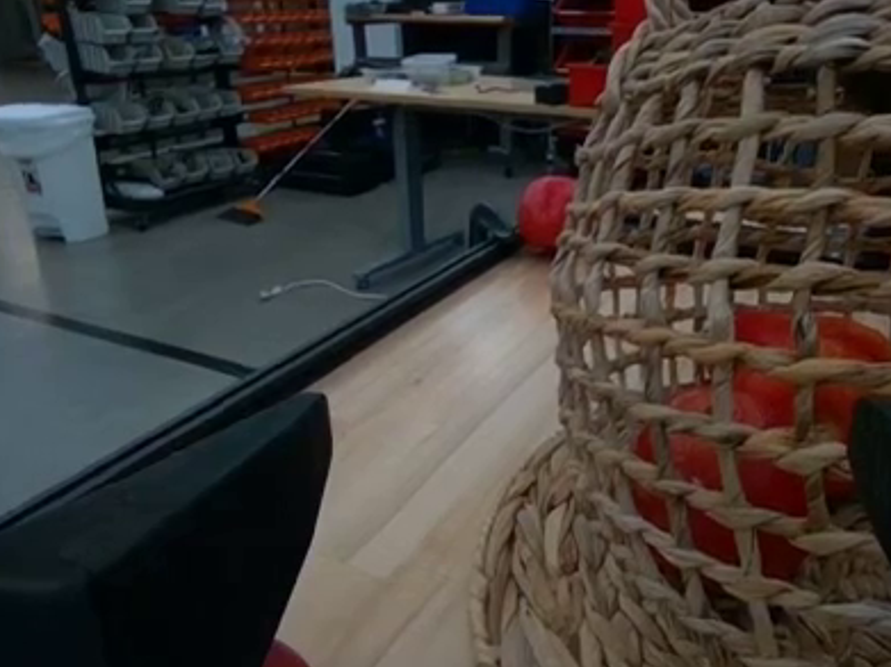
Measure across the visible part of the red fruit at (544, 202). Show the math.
Physical span ~ 6.9 cm
Opposite edges: (531, 247), (553, 175)
Span in pixels = sqrt((553 - 531)**2 + (247 - 175)**2) = 75 px
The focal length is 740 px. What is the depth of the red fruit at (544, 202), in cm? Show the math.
Distance from the camera = focal length * physical span / span in pixels = 740 * 6.9 / 75 = 68.1 cm
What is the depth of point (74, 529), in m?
0.06
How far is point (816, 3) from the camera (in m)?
0.17
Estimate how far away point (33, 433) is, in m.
1.82
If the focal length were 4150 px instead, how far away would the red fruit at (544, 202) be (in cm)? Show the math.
Distance from the camera = focal length * physical span / span in pixels = 4150 * 6.9 / 75 = 381.8 cm
